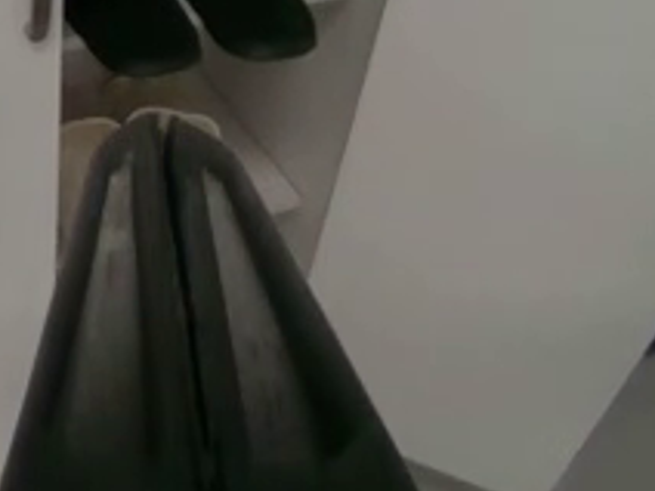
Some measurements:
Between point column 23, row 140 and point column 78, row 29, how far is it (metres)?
That's roughly 0.088 metres.
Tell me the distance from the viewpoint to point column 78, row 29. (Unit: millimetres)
Looks like 598 millimetres.
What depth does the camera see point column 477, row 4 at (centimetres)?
Maybe 65.1 centimetres.
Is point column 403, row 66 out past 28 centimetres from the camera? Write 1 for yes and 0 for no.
1
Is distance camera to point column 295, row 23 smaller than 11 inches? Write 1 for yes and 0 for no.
0
